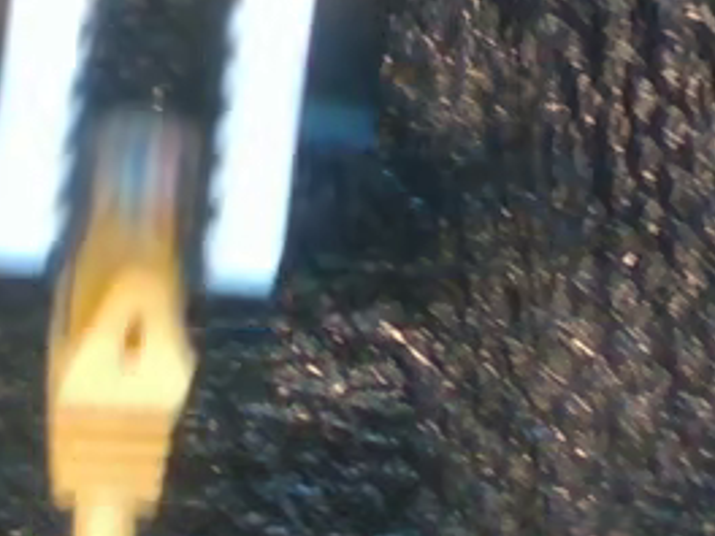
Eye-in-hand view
point (323,518) observed depth (meters) = 0.362
point (207,461) depth estimate (meters) = 0.361
point (429,120) depth estimate (meters) = 0.373
true distance point (467,364) to point (429,120) (meters) = 0.055
point (269,469) to point (323,518) dist (meters) = 0.016
distance camera to point (656,291) (meters) = 0.373
